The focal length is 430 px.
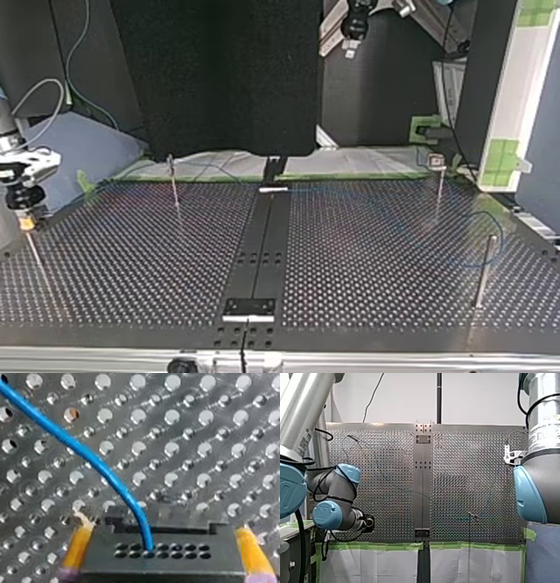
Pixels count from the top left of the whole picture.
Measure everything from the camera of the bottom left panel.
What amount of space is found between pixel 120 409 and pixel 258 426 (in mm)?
82

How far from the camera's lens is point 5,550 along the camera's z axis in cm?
29.7

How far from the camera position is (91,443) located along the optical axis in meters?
0.263

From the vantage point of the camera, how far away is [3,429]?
265 millimetres

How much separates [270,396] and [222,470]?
5.2 centimetres

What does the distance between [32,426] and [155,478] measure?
0.269 ft

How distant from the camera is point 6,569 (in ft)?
0.991

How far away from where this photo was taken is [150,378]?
9.66 inches

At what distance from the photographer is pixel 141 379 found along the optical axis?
24.6 cm

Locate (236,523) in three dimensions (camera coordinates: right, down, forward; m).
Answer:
(0.063, 0.030, 0.274)

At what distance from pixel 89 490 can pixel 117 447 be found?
3.5 centimetres

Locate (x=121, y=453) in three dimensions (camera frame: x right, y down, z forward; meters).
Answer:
(-0.011, -0.015, 0.263)

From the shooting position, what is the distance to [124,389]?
0.817ft

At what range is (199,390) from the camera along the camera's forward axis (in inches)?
9.65

